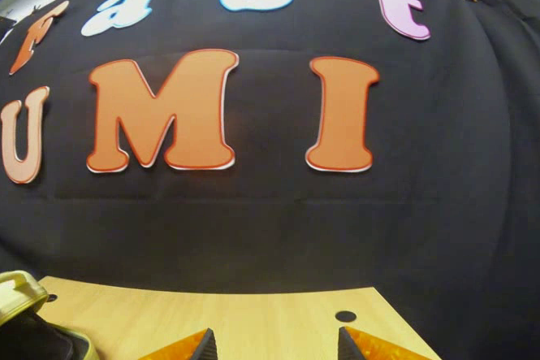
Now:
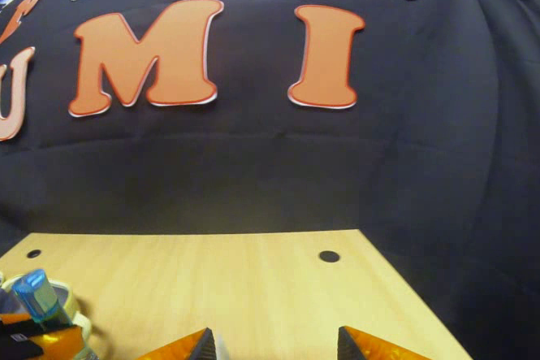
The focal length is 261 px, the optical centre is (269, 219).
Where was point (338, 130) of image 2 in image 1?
[355, 193]
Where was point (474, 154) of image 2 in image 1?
[488, 204]
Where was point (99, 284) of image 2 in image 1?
[118, 336]
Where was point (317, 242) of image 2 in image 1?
[333, 302]
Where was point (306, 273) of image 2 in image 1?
[322, 331]
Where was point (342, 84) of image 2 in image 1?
[358, 145]
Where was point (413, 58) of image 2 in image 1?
[427, 109]
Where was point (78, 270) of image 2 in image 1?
[96, 320]
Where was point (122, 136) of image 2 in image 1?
[140, 197]
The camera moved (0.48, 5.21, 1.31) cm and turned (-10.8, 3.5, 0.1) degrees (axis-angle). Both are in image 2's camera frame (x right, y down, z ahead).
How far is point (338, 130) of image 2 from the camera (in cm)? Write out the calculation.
Same point in image 1: (355, 193)
Lens distortion: too large to triangulate
Estimated depth: about 58.2 cm
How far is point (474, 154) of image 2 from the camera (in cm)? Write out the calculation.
Same point in image 1: (488, 204)
Lens distortion: too large to triangulate
Estimated depth: about 54.4 cm
